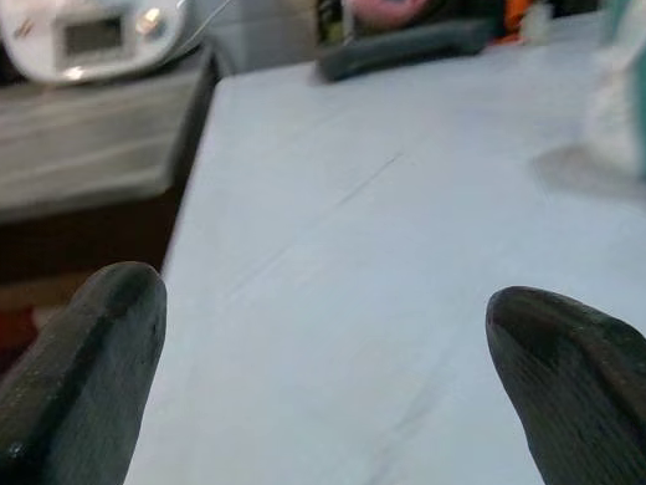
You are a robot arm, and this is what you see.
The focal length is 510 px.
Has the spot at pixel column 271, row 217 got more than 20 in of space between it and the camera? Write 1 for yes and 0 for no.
0

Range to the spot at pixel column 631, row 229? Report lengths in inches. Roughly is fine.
About 10 in

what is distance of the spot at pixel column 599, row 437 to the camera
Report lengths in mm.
About 69 mm

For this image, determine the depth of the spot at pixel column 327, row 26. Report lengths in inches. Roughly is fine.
About 37 in

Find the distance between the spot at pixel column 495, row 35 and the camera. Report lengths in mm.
About 622 mm

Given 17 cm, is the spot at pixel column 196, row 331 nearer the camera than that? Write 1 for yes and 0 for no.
0

